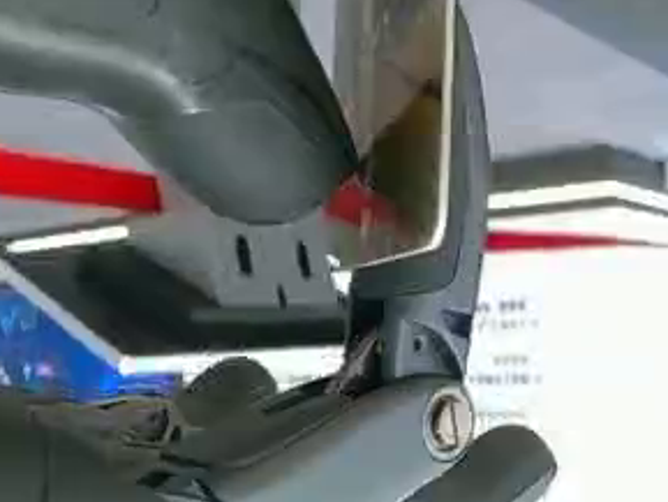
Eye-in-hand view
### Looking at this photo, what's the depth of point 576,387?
about 493.3 centimeters

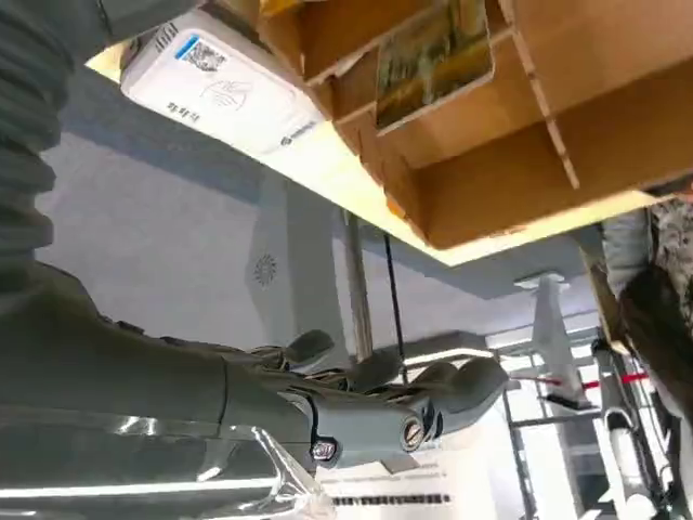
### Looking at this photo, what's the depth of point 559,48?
about 24.7 centimeters

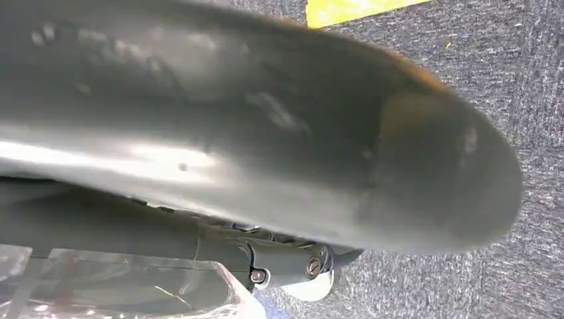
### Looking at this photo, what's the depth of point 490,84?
about 37.2 centimeters

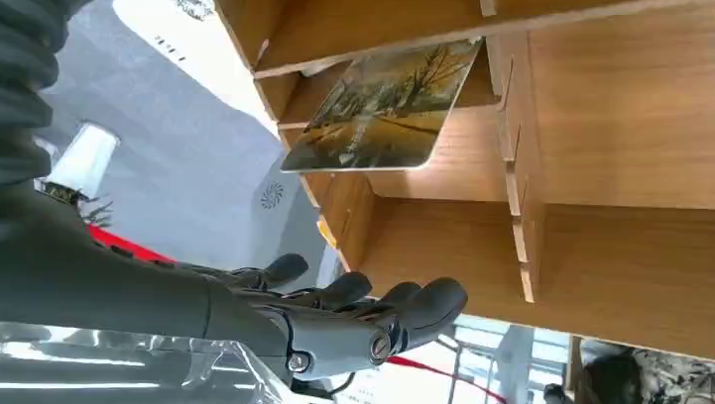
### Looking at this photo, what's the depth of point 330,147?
about 13.7 centimeters

